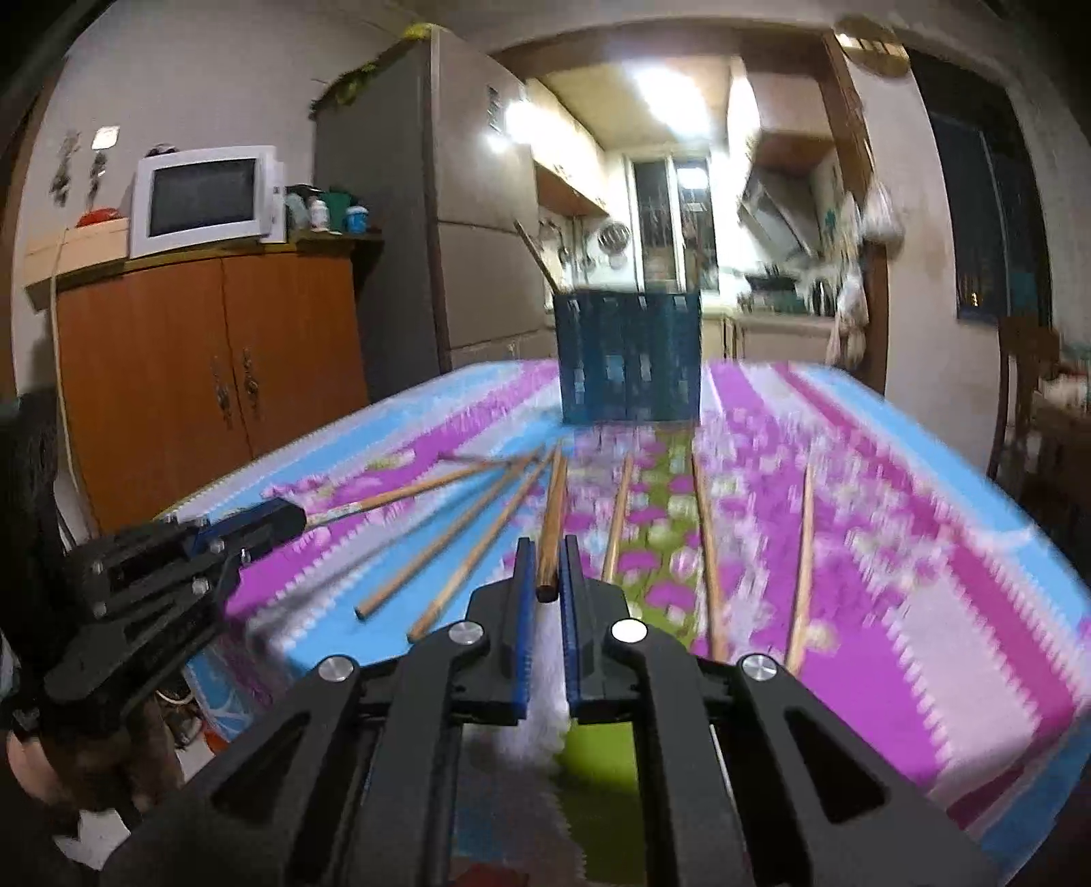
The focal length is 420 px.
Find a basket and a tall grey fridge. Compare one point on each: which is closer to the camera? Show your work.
Basket: pixel (626, 349), depth ≈ 38.7 cm
Tall grey fridge: pixel (449, 297), depth ≈ 100.7 cm
Comparison: 38.7 < 100.7
Closer to the camera: basket
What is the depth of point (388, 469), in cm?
36.0
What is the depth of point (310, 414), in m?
0.926
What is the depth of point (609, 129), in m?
2.574
